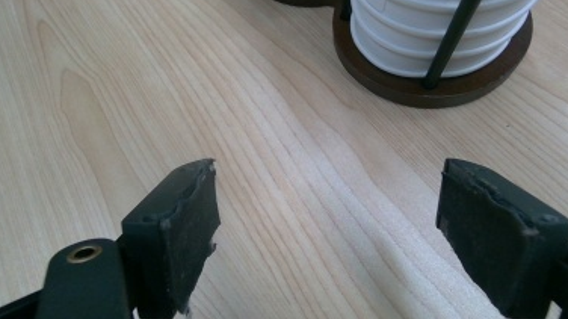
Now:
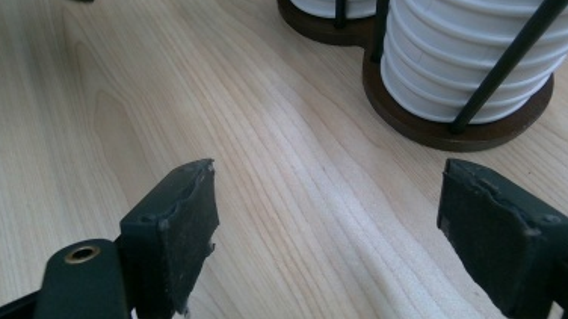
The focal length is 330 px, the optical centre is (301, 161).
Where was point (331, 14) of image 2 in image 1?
out of view
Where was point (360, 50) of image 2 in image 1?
[330, 9]
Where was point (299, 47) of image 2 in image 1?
[268, 11]
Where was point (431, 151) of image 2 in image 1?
[405, 110]
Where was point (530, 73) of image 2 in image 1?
[502, 13]
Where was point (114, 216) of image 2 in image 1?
[84, 196]
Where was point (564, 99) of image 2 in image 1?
[545, 47]
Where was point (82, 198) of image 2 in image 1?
[51, 179]
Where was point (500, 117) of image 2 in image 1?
[476, 68]
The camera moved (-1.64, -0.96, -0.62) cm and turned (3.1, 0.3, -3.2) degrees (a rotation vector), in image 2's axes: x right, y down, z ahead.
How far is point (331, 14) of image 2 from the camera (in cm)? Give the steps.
In image 1: out of view, so can't triangulate
Depth by eye ≈ 21.5 cm
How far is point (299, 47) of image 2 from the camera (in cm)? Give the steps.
In image 1: (268, 11)
Lens distortion: small
Corrected for the turn = (268, 11) rotated by (-3.1, -0.3, 3.2) degrees = (275, 30)
Parallax in x = 275 - 299 = -24 px
Pixels from centre = 275 - 301 = -26 px
Depth = (focal length × move right - pixels from centre × move ahead) / parallax = (330 × (-1.64) - (-26) × (-0.62)) / (-24) = (-541.2 - 16.12) / (-24) = -557.32 / (-24) = 23.2 cm
